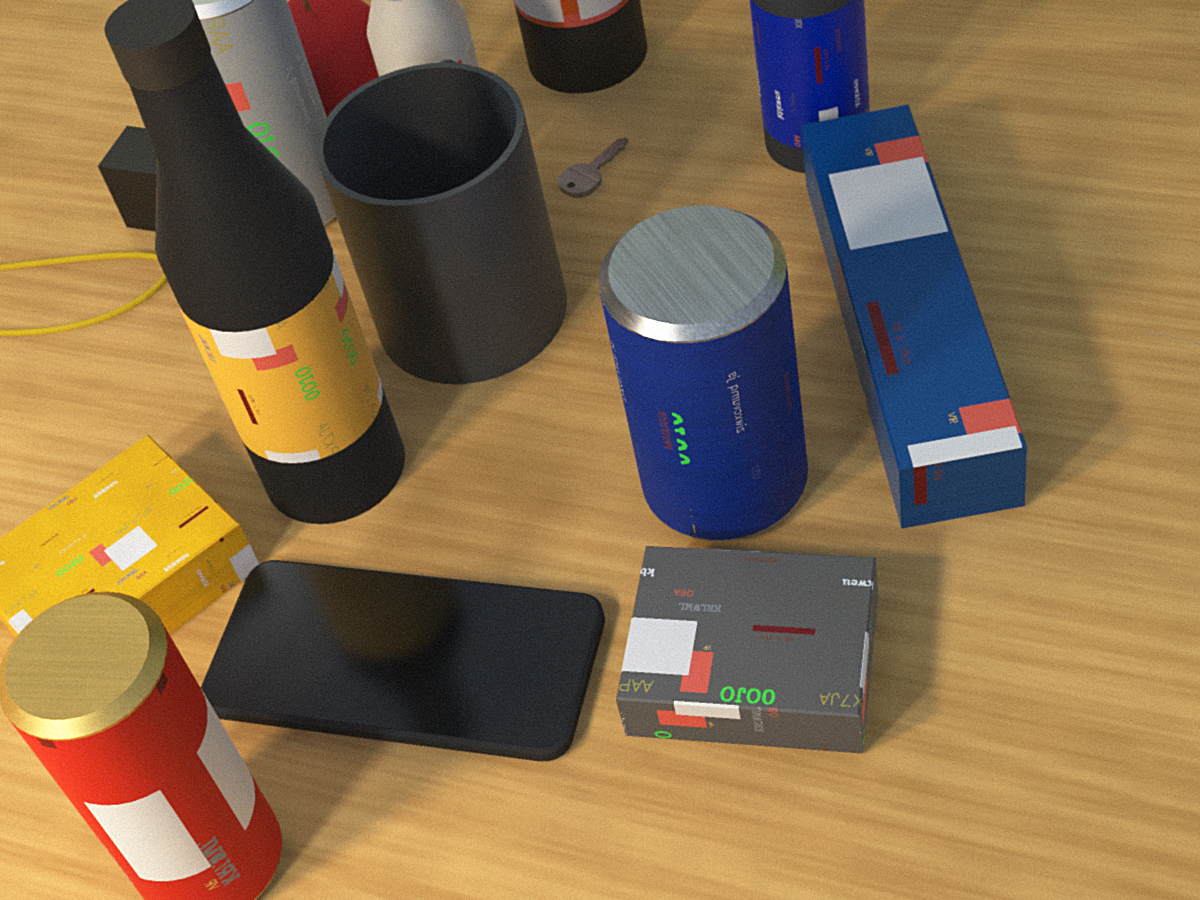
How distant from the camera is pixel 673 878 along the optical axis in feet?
2.082

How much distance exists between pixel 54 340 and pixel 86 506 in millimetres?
138

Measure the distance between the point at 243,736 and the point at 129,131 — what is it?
12.79 inches

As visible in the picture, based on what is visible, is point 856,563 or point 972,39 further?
point 972,39

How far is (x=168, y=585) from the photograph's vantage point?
2.353 ft

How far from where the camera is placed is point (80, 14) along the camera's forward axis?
3.319 feet

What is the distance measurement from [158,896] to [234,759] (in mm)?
57

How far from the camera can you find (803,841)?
0.636 meters

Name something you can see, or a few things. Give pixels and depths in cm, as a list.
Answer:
- box (750, 649): 65.8 cm
- mug (454, 249): 73.6 cm

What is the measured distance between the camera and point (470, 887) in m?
0.644

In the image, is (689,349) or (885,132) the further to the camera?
(885,132)

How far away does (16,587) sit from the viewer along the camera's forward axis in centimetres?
72.1

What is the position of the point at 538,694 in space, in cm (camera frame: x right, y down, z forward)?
(-2.2, 8.9, 68.0)

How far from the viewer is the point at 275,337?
0.674m

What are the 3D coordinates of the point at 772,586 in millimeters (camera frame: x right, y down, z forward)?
(62, 49, 673)

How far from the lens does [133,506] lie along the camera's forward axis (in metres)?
0.739

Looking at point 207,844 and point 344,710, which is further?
point 344,710

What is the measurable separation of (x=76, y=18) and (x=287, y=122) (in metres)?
0.256
